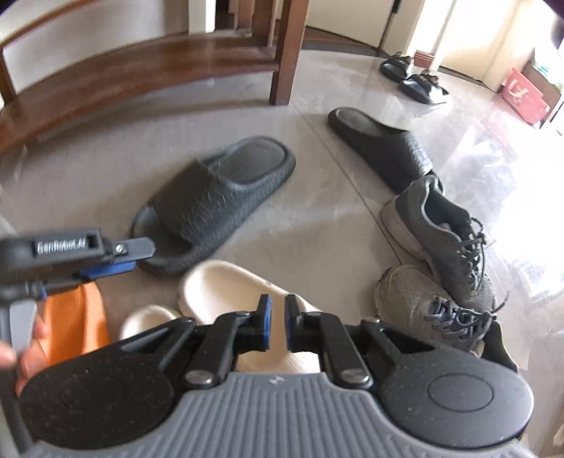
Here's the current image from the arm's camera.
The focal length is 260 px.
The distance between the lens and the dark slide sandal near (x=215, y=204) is 0.30 meters.
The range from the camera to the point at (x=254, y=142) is 0.40 meters.
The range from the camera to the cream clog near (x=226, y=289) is 0.28 meters.
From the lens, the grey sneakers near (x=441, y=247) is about 0.29 meters away.
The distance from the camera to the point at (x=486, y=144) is 0.62 meters.
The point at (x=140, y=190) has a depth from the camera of 0.35 meters.
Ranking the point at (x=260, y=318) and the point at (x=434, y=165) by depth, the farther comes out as the point at (x=434, y=165).
